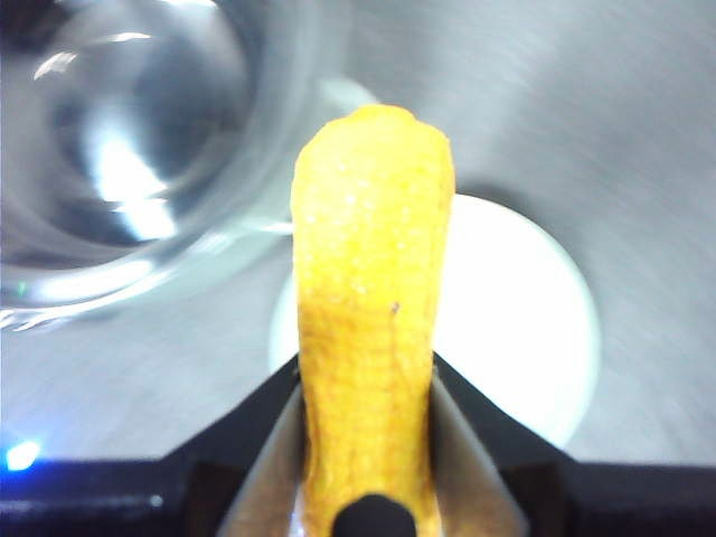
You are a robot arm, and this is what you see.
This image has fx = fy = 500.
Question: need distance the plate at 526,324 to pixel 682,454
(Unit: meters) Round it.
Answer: 0.15

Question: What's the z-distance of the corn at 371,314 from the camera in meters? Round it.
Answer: 0.10

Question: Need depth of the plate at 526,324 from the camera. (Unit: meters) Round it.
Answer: 0.34

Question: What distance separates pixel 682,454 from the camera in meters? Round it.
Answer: 0.36

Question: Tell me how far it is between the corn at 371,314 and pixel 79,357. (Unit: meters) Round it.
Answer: 0.31

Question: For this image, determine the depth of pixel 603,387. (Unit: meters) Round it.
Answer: 0.35

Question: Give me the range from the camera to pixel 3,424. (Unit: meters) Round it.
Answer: 0.34

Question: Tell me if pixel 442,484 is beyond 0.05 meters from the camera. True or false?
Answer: true

